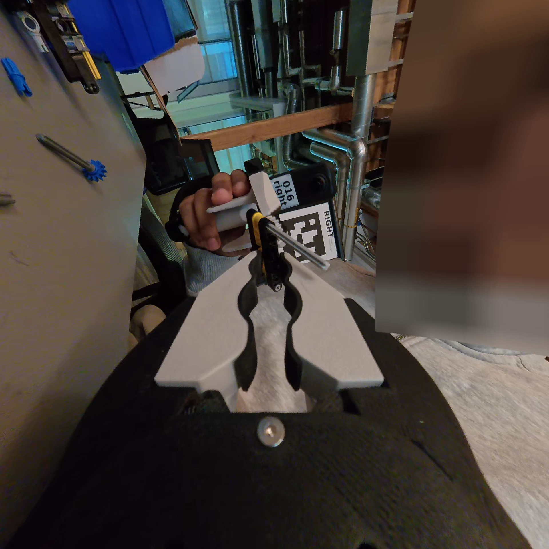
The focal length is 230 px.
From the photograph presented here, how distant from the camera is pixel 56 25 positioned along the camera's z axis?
153 millimetres

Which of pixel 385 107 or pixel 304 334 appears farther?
pixel 385 107

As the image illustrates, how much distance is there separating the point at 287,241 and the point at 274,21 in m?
5.361

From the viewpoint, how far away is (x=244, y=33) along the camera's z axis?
475.2 cm

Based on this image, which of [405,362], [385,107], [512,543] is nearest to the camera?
[512,543]

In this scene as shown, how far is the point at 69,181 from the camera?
133mm

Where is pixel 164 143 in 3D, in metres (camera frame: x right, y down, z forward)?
(-0.968, -1.149, 2.023)

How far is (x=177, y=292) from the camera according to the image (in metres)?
0.319

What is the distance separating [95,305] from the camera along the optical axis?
0.116m

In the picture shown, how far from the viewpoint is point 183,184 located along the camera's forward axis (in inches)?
76.63

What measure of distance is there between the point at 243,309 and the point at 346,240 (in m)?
3.258

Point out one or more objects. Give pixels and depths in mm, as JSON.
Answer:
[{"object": "black beam", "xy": [269, 252], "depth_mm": 138}, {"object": "grey axle", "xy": [300, 248], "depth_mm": 116}]

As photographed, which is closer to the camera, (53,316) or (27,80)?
(53,316)

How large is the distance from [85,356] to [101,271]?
2.22 inches

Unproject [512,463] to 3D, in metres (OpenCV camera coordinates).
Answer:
(0.162, 0.128, 0.156)

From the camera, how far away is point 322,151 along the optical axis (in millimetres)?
2957

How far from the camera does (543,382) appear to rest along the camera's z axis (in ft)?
0.702

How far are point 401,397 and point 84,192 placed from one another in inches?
7.79
